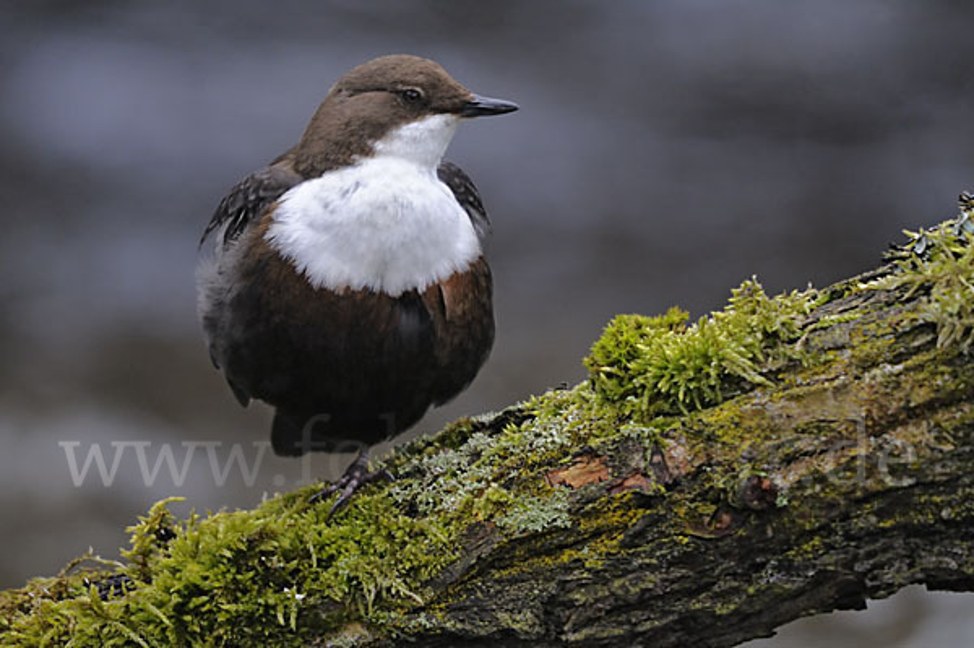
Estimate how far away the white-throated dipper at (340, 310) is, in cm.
429.8
